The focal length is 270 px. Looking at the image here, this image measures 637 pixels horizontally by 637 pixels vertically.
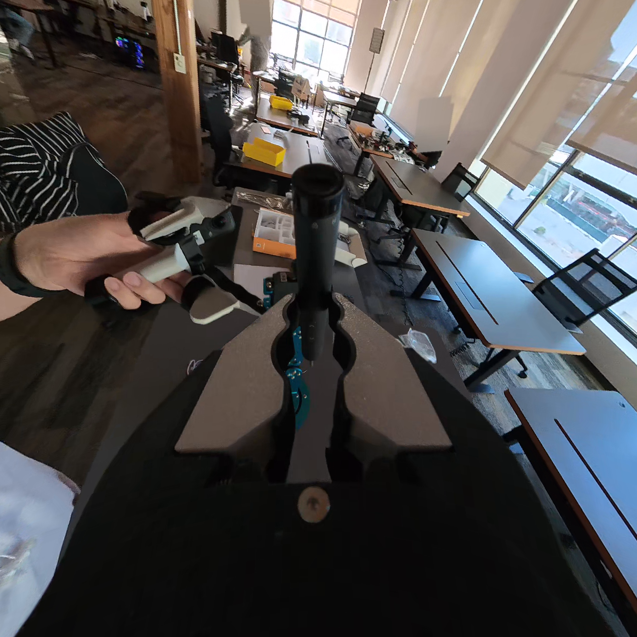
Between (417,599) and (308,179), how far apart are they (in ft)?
0.329

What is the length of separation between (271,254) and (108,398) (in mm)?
1164

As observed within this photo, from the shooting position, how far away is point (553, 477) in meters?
1.072

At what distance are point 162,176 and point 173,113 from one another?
2.279 ft

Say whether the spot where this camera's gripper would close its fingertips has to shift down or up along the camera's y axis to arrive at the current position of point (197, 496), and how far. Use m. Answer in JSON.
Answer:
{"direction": "down", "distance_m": 0.048}

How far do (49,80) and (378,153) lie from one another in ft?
18.214

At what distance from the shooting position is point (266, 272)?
4.427 feet

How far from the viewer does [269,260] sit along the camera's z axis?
1.418m

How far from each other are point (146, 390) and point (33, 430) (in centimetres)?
134.5

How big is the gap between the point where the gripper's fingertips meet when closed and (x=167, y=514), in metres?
0.118

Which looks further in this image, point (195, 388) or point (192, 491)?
point (195, 388)

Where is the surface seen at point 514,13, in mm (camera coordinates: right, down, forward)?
(2737, -4262, 3734)

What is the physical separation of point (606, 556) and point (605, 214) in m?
3.451

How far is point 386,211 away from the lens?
4.039m

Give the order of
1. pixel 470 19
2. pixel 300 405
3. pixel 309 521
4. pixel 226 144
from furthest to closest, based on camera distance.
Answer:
pixel 470 19 > pixel 226 144 > pixel 300 405 > pixel 309 521

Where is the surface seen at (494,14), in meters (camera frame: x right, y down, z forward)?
(2.716, -4.701, 4.132)

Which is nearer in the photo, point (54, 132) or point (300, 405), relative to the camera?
point (300, 405)

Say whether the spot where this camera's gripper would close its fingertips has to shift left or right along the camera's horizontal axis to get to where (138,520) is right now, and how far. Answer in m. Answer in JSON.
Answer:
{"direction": "left", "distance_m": 0.033}

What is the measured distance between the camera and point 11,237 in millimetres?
242

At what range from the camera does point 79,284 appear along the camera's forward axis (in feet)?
0.827

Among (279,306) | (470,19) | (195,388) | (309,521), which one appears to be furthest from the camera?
(470,19)

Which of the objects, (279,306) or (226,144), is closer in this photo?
(279,306)

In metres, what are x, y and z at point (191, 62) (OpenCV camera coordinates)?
(-1.183, -2.387, 2.492)

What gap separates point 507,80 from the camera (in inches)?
148.87

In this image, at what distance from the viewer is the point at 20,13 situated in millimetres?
4535

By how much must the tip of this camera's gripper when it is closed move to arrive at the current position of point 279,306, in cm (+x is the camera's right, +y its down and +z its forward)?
(-1.6, 0.8, -3.4)

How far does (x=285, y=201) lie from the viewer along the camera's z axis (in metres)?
1.897
